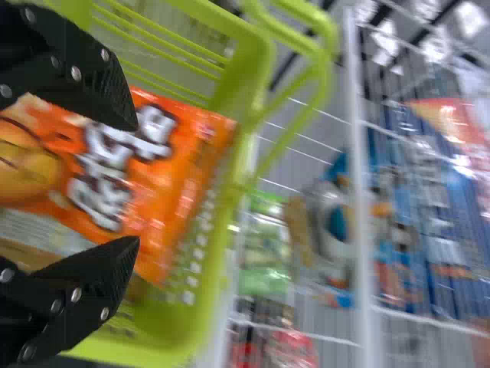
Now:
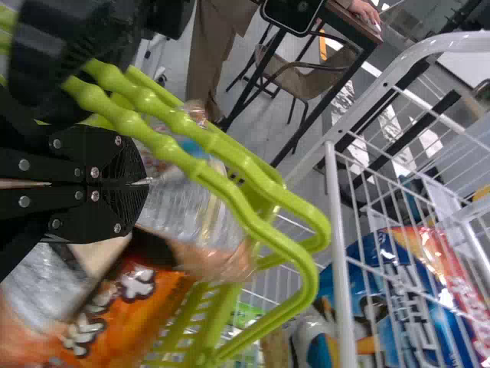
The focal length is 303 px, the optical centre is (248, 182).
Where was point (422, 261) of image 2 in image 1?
[442, 131]
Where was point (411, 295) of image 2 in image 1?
[427, 162]
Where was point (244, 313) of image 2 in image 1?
[266, 201]
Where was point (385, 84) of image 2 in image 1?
out of view
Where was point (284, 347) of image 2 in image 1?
[305, 219]
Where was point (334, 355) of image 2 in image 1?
[350, 220]
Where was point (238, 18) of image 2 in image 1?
out of view
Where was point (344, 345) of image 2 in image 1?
[357, 192]
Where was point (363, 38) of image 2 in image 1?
out of view
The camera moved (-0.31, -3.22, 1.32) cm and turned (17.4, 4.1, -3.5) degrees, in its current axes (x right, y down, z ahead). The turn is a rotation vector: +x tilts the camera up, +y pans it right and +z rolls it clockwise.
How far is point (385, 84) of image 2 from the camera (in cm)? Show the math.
In image 1: out of view, so can't triangulate
Depth: about 33.7 cm
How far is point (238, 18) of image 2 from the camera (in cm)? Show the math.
In image 1: out of view, so can't triangulate
Depth: about 126.5 cm
